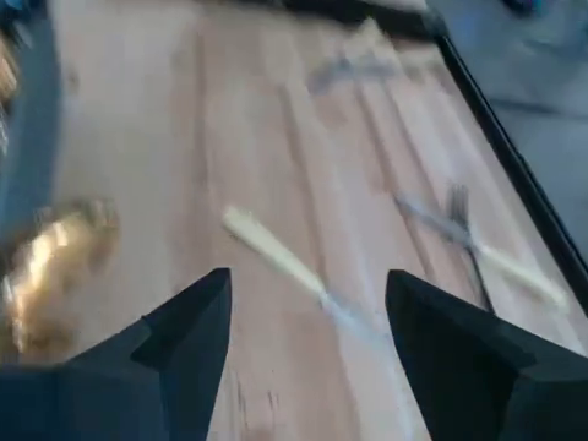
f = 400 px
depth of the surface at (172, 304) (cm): 8
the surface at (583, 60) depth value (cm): 292
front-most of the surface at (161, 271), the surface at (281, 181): surface at (161, 271)
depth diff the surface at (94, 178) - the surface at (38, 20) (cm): 9
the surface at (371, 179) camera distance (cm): 45
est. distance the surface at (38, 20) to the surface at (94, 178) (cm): 13
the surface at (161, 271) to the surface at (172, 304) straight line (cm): 24
